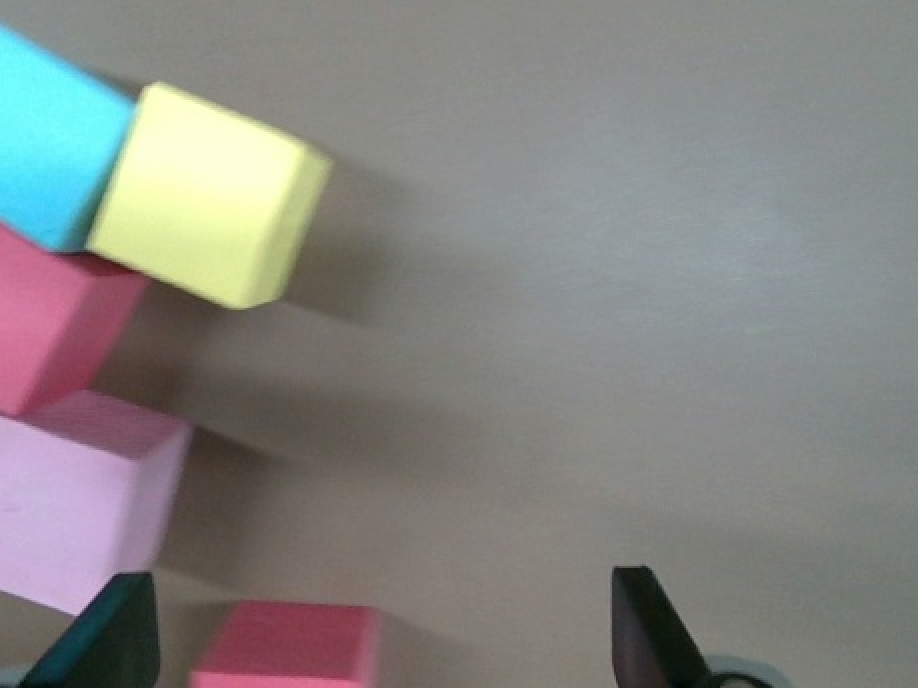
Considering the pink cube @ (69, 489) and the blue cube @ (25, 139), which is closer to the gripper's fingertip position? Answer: the pink cube
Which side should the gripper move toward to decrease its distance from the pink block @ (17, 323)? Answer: left
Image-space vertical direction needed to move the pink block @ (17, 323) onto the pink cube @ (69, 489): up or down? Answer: down
